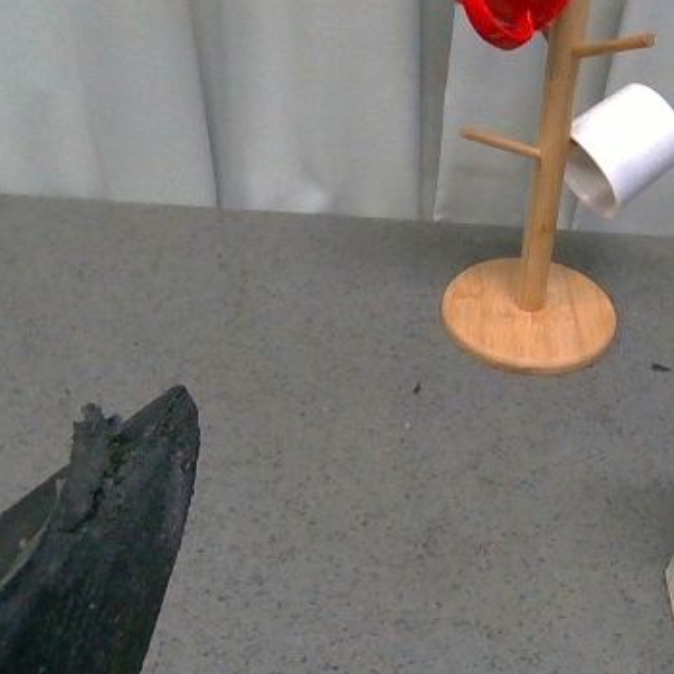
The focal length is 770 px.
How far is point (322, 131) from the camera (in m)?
0.656
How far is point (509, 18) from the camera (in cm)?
41.2
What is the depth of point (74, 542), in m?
0.071
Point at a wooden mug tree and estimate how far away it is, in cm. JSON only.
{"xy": [526, 312], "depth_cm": 56.9}
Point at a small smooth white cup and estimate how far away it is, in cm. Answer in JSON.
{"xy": [628, 139], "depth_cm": 49.5}
